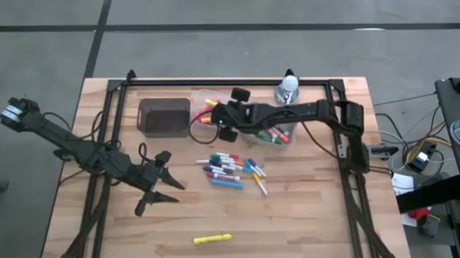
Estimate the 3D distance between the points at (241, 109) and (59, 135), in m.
0.501
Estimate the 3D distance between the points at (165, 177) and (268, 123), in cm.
31.9
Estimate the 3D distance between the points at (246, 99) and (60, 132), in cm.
56.2
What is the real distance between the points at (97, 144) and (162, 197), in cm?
22.2
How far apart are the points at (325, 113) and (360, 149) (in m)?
0.238
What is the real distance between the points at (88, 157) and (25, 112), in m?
0.222
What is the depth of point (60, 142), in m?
0.718
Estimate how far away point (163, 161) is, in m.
0.774
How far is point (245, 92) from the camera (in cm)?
94.1
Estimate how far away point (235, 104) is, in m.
0.964
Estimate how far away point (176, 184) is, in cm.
77.5
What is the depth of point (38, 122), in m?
0.708
